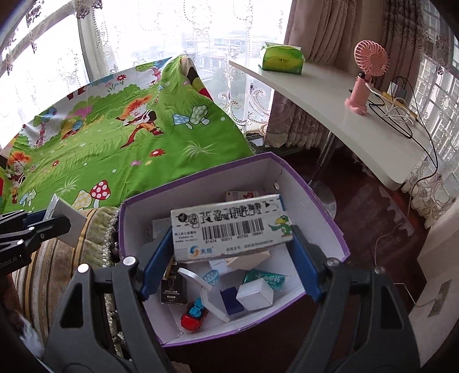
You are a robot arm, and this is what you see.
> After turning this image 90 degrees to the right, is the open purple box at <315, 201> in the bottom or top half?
bottom
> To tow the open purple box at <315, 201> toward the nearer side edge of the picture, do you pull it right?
yes
